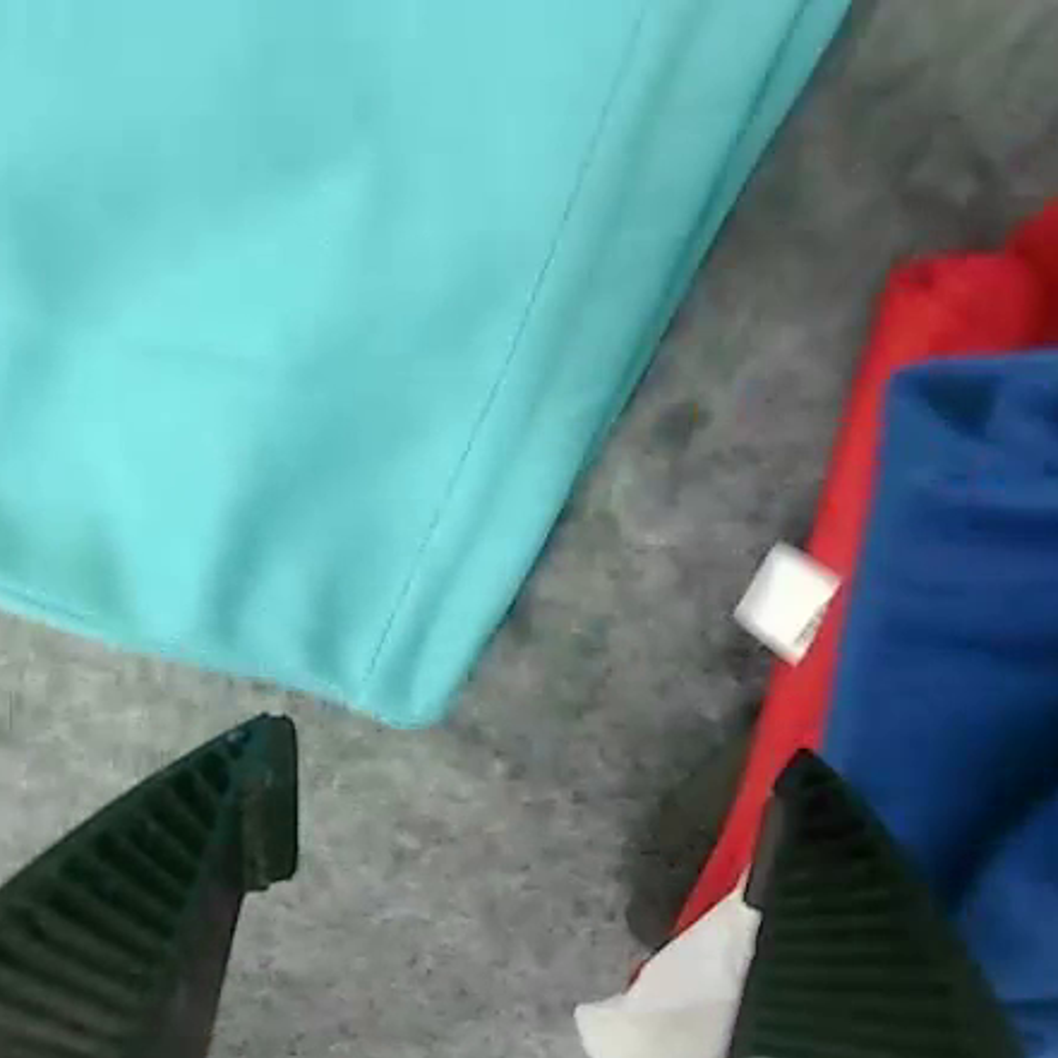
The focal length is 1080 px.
The blue shirt at x=1004, y=624 is staying where it is; to get the small white tag there, must it go farther from the camera or closer to it?
closer
would the teal shirt at x=116, y=286 travel farther from the camera or closer to it on its way to the blue shirt at x=1004, y=624?
closer
quick one: does the blue shirt at x=1004, y=624 move right or left to get to the teal shirt at x=116, y=286?
left
Look at the teal shirt at x=116, y=286: is the small white tag to its left or its right in the photo?
right
Answer down or up: on screen, which way is the teal shirt at x=116, y=286 from the small white tag?
up
Does the teal shirt at x=116, y=286 need to move down or up in the image so that it reaches the blue shirt at x=1004, y=624?
down
